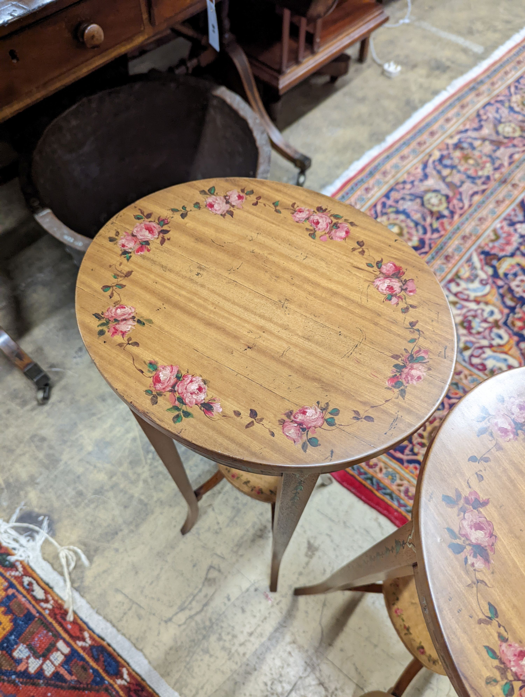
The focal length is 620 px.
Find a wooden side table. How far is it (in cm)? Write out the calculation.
Location: (265, 332)
Edges: (81, 265), (441, 396)
Span in the image = sqrt((441 - 81)^2 + (396 - 265)^2) = 383 px
Real span ≈ 53.2 cm
Distance = focal length * real span / span in the image = 620 * 53.2 / 383 = 86.1 cm
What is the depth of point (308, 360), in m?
0.826
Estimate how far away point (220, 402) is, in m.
0.790
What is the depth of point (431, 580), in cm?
67.2
